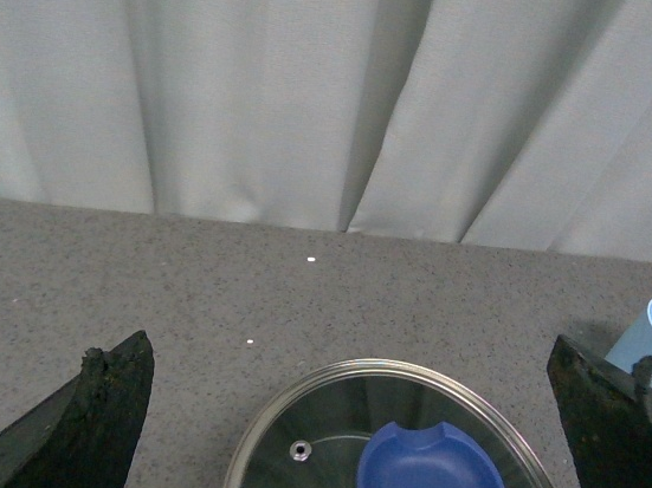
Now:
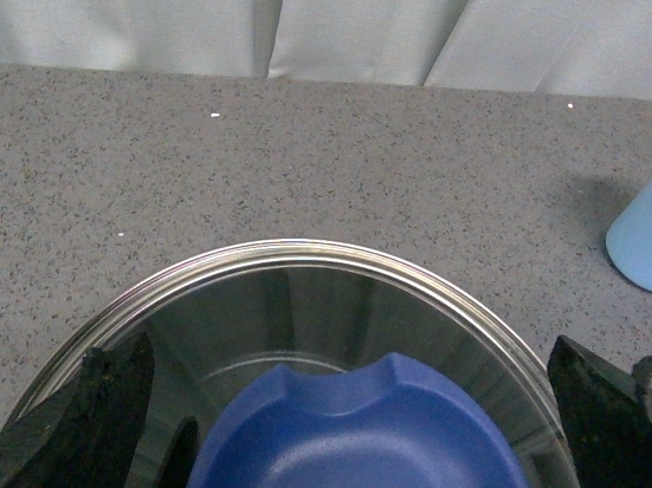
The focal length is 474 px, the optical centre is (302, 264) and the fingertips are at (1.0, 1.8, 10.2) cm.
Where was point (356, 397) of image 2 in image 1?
[426, 442]
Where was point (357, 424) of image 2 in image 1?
[427, 453]
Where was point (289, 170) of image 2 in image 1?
[362, 303]
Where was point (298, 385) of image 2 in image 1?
[400, 436]
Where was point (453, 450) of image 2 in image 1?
[472, 471]
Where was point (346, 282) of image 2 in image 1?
[406, 387]
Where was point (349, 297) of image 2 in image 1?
[407, 396]
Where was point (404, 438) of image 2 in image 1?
[448, 462]
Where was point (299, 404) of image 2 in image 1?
[401, 441]
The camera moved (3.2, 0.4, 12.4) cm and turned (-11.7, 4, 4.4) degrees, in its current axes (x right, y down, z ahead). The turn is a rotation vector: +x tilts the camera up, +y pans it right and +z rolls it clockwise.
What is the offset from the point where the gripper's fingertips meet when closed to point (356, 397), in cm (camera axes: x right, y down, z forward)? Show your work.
In image 1: (426, 442)
Lens distortion: small
Corrected for the turn = (426, 442) rotated by (11.7, -4, -4.4) degrees = (395, 328)
Shift in y = 328 - 397 = -69 px
Pixels from centre = 328 - 264 = 64 px
Depth = (focal length * move down - pixels from centre * move ahead) / shift = (474 * 0.4 - 64 * 12.4) / (-69) = (189.6 - 793.6) / (-69) = -604 / (-69) = 8.8 cm
Right of the camera = (x - centre x) * depth / focal length = (356 - 302) * 8.8 / 474 = 1.0 cm
Down from the camera = (y - centre y) * depth / focal length = (397 - 264) * 8.8 / 474 = 2.5 cm
Offset = (right, down, depth) - fingertips = (1.0, 2.5, 8.8) - (1.0, 1.8, 10.2) = (0.0, 0.7, -1.4) cm
Between the fingers? yes
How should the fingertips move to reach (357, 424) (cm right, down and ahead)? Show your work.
In image 1: (427, 453)
Lens distortion: small
Corrected for the turn = (427, 453) rotated by (11.7, -4, -4.4) degrees = (396, 338)
Shift in y = 338 - 424 = -86 px
Pixels from centre = 338 - 264 = 74 px
Depth = (focal length * move down - pixels from centre * move ahead) / shift = (474 * 0.4 - 74 * 12.4) / (-86) = (189.6 - 917.6) / (-86) = -728 / (-86) = 8.5 cm
Right of the camera = (x - centre x) * depth / focal length = (357 - 302) * 8.5 / 474 = 1.0 cm
Down from the camera = (y - centre y) * depth / focal length = (424 - 264) * 8.5 / 474 = 2.9 cm
Offset = (right, down, depth) - fingertips = (1.0, 2.9, 8.5) - (1.0, 1.8, 10.2) = (0.0, 1.1, -1.7) cm
Between the fingers? yes
